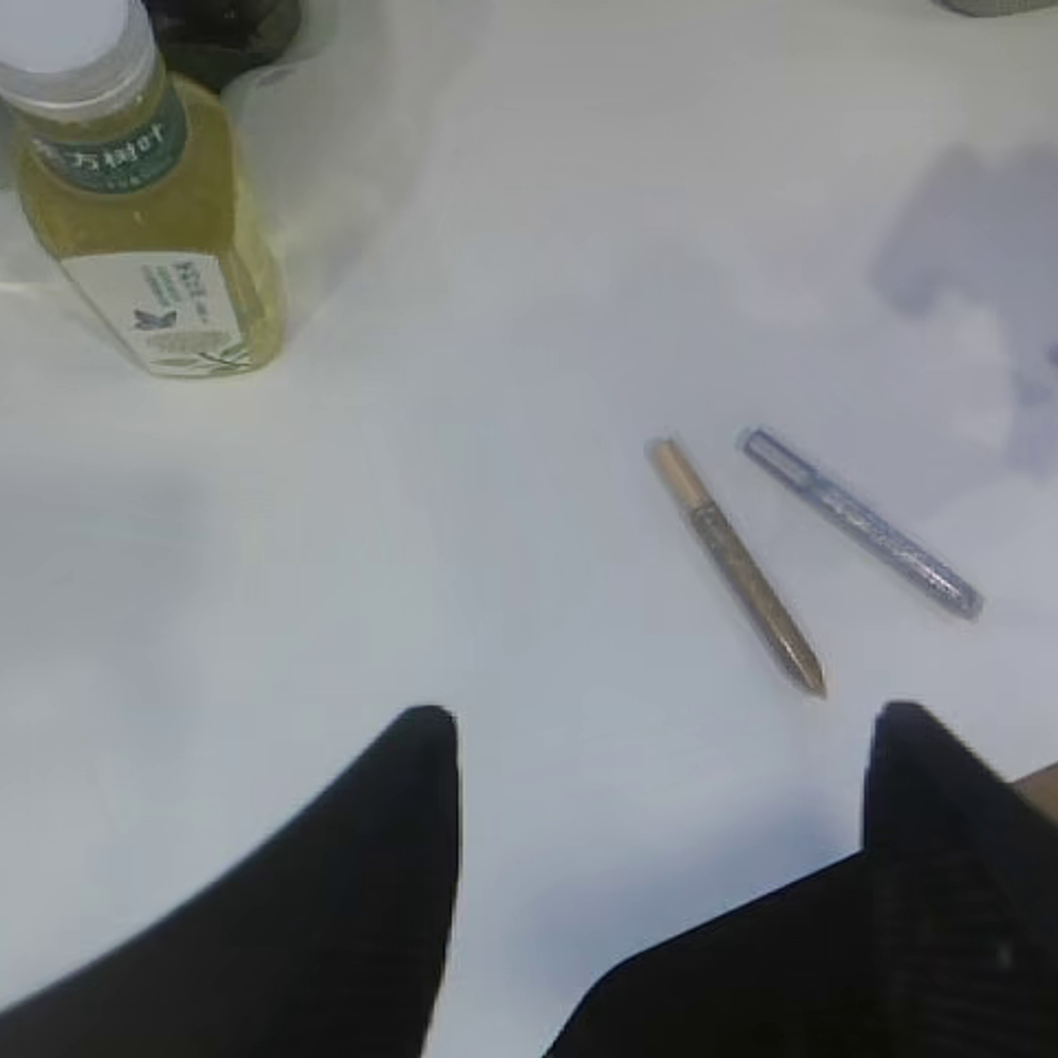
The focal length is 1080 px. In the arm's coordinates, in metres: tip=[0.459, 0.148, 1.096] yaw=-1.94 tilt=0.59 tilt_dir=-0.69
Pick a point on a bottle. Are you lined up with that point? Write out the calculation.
Bottle: at (131, 188)
Spot straight below the gripper: (480, 722)
Gap right in the picture ≈ -0.110 m
Gap up in the picture ≈ 0.148 m
Picture right, in the arm's axes = (cos(yaw), sin(yaw)) = (cos(-1.94), sin(-1.94)) = (-0.361, -0.933)
Picture up, in the arm's axes = (-sin(yaw), cos(yaw)) = (0.933, -0.361)
Move = gap right × picture right + gap up × picture up = -0.110 × (-0.361, -0.933) + 0.148 × (0.933, -0.361) = (0.178, 0.049) m
New position = tip + move = (0.459, 0.148) + (0.178, 0.049) = (0.637, 0.197) m
Length of the move = √(0.178² + 0.049²) = 0.185 m
Lined up (within 0.02 m)? 0.185 ≥ 0.02, so no
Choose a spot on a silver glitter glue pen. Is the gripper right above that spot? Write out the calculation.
Silver glitter glue pen: at (787, 468)
Spot straight below the gripper: (480, 722)
Gap right in the picture ≈ 0.131 m
Gap up in the picture ≈ 0.111 m
Picture right, in the arm's axes = (cos(yaw), sin(yaw)) = (cos(-1.94), sin(-1.94)) = (-0.361, -0.933)
Picture up, in the arm's axes = (-sin(yaw), cos(yaw)) = (0.933, -0.361)
Move = gap right × picture right + gap up × picture up = 0.131 × (-0.361, -0.933) + 0.111 × (0.933, -0.361) = (0.056, -0.162) m
New position = tip + move = (0.459, 0.148) + (0.056, -0.162) = (0.515, -0.014) m
Length of the move = √(0.056² + (-0.162)²) = 0.171 m
Lined up (within 0.02 m)? 0.171 ≥ 0.02, so no
